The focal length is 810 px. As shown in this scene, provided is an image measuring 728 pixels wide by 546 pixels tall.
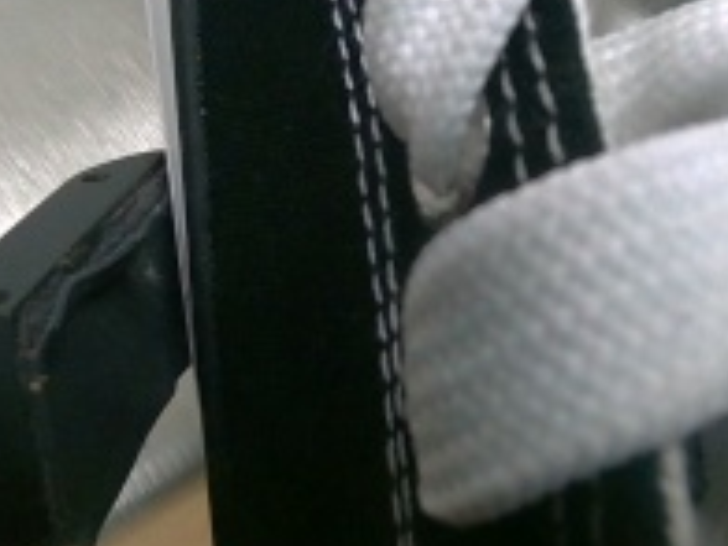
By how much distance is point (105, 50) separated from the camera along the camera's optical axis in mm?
350

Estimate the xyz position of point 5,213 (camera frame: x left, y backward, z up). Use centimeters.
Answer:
(14.0, -33.3, 2.4)

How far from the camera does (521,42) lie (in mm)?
59

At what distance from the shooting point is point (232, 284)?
0.281 feet

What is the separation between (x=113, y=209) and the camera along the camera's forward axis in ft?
0.299

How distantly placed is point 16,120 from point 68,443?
0.295 meters

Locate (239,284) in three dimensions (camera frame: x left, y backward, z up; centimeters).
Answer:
(1.3, -8.5, -0.1)

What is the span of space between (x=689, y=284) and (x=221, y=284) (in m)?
0.050

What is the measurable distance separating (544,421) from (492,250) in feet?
0.040

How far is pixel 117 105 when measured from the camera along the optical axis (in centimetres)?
34.7

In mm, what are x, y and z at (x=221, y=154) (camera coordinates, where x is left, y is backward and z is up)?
(14, -84, 12)

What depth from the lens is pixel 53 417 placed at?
0.254 feet

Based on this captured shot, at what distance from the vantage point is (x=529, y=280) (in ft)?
0.180

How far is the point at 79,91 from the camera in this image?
34.6 centimetres

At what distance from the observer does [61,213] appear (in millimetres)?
91

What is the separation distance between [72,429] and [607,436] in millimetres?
51
